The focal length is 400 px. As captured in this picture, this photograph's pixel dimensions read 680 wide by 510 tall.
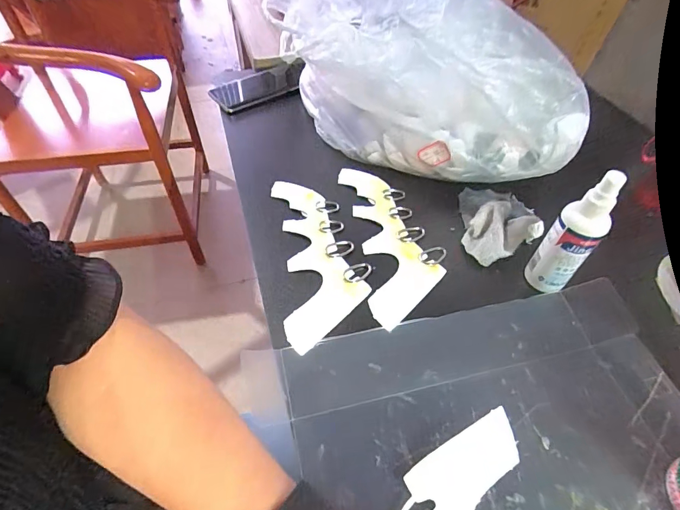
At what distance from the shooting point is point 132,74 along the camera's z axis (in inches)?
32.24

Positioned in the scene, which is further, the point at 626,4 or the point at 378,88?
the point at 626,4

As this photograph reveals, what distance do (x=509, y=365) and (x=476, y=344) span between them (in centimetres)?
3.1

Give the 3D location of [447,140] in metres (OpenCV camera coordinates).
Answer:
(0.117, -0.125, 0.434)

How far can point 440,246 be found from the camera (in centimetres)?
42.8

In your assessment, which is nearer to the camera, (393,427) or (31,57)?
(393,427)

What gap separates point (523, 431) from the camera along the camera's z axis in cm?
30.6

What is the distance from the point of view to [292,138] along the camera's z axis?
55.7 cm

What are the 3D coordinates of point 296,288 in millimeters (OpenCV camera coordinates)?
(-43, 33, 392)

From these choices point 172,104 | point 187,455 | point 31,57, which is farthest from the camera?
point 172,104

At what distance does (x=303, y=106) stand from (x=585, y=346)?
0.475 metres

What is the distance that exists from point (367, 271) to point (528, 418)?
0.617 ft

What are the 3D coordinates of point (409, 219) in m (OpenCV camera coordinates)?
(0.079, -0.041, 0.454)

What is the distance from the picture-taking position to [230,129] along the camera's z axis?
0.572 meters

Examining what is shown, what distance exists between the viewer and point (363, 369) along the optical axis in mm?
330

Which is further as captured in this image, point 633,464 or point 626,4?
point 626,4

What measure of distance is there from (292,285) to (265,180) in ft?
0.550

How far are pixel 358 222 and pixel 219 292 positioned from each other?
2.960 ft

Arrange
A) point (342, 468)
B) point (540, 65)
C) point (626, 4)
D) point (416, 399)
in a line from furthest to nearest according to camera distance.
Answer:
1. point (626, 4)
2. point (540, 65)
3. point (416, 399)
4. point (342, 468)

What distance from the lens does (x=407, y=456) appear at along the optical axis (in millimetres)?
294

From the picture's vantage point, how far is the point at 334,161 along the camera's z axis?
0.521 m

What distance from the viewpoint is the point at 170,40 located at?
218.7cm

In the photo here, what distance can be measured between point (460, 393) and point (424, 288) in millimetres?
105
